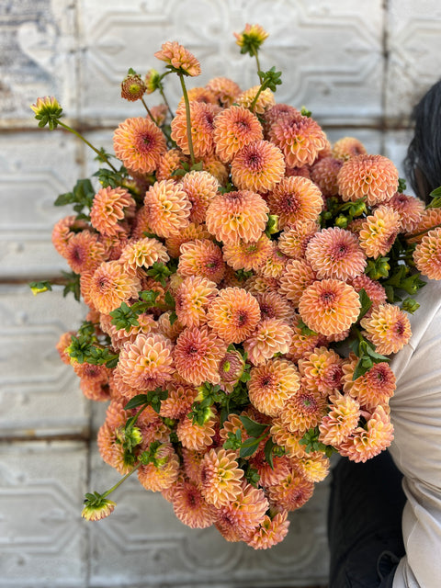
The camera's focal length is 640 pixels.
How far does the peach dahlia bloom @ (329, 306) lie from the point of view of this shot? Answer: I'd say 74.8cm.
What is the true 3D distance from the pompon dahlia @ (367, 179) to the flower stem @ (187, 118)? Answer: They're about 23.7cm apart.
What's the depth to the flower stem @ (187, 118)? Answer: I'd estimate 79.8cm.
What distance is the pompon dahlia @ (367, 179) from the camera at? Answer: Roughly 79.8cm.
What distance is there between point (300, 252) and the peach dahlia bloom @ (329, 306)? Answer: Estimated: 9.2cm.
